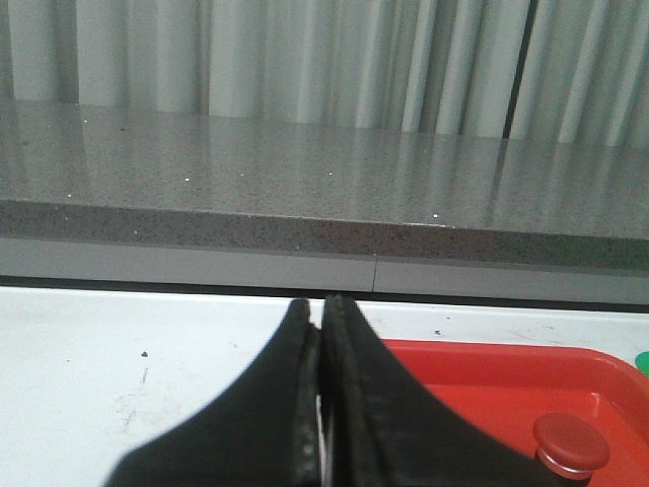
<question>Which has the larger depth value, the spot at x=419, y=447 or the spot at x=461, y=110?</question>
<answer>spot at x=461, y=110</answer>
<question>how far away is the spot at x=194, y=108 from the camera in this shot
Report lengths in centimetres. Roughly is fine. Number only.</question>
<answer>104</answer>
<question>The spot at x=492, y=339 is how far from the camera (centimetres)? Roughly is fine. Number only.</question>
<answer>51</answer>
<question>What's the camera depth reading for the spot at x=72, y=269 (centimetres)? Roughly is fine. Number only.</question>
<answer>54</answer>
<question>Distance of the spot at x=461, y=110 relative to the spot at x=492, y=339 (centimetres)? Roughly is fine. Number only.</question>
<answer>63</answer>
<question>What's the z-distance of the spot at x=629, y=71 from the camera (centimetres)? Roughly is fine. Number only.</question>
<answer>97</answer>
